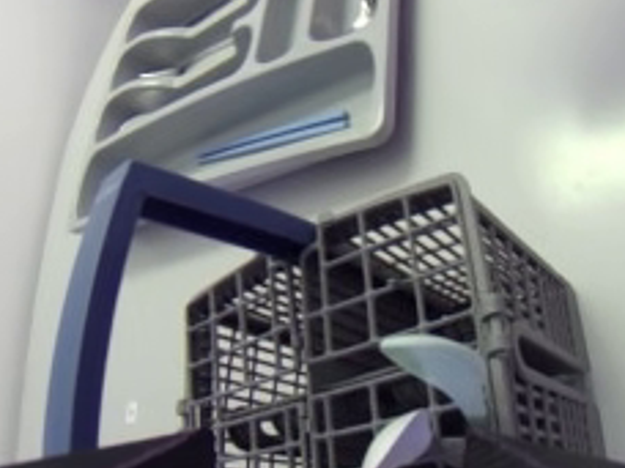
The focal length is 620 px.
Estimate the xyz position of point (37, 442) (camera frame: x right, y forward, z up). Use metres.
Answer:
(-0.310, 0.617, -0.225)

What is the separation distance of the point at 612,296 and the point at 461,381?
0.149 meters

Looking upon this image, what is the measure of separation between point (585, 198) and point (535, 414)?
14.7 centimetres

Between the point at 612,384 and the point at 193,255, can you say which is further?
the point at 193,255

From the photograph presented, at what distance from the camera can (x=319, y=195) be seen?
43.3 centimetres

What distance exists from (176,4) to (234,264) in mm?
351

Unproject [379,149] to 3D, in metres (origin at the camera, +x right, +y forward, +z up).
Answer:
(0.044, 0.409, 0.057)

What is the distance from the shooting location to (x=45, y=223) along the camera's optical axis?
2.617 ft

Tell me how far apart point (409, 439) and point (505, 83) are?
10.20 inches

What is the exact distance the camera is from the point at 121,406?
516mm

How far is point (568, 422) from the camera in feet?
0.709

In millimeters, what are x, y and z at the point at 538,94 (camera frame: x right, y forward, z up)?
(130, 338, 83)

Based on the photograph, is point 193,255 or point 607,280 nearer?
point 607,280

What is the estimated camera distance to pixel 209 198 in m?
0.205

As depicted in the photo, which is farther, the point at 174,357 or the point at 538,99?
the point at 174,357

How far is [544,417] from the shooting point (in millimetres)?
199

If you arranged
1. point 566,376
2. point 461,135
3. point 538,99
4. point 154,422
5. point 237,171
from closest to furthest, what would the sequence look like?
point 566,376 → point 538,99 → point 461,135 → point 237,171 → point 154,422

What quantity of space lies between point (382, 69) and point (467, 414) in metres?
0.267

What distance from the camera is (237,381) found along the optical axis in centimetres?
25.3

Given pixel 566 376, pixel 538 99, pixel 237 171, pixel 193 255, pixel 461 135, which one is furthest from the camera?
pixel 193 255

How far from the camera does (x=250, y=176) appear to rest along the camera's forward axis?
1.494ft

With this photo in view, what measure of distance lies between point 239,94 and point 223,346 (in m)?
0.275

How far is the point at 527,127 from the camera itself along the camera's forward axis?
1.104 ft
